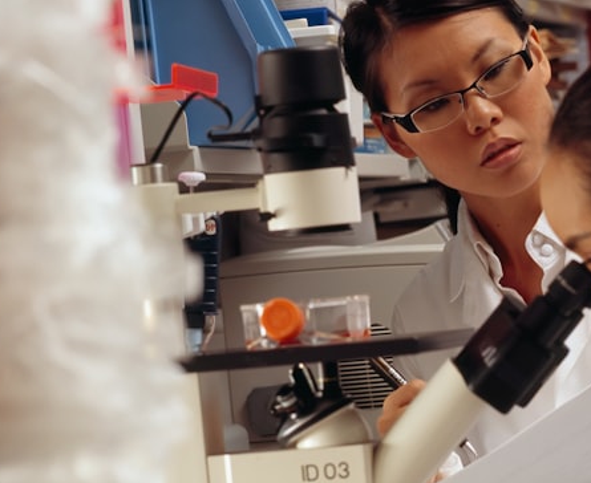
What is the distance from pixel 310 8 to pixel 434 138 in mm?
492

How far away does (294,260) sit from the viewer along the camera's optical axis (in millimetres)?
3065

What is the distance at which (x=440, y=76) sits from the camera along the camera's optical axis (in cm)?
247

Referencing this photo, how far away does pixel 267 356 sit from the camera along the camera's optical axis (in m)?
1.52

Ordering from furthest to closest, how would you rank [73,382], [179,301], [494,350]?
[494,350], [179,301], [73,382]

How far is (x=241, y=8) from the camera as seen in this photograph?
257cm

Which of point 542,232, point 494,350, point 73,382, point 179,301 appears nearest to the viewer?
point 73,382

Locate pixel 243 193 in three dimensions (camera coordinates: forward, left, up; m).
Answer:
(1.53, 0.05, 0.05)

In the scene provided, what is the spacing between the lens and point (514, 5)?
101 inches

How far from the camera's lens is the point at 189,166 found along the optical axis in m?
2.47

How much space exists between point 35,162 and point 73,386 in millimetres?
125

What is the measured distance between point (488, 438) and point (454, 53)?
60 cm

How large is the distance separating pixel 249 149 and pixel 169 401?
181cm

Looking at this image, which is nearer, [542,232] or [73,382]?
[73,382]

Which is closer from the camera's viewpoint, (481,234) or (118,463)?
(118,463)

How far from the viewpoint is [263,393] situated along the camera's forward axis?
86.4 inches

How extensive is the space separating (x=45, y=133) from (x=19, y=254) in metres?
0.07

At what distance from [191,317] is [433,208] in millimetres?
1590

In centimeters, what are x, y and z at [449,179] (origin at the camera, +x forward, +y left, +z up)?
(256, -24, 10)

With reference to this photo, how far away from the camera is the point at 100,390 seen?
0.90m

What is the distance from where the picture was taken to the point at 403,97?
8.23ft

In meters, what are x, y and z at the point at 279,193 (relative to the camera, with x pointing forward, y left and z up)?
(1.49, 0.01, 0.04)
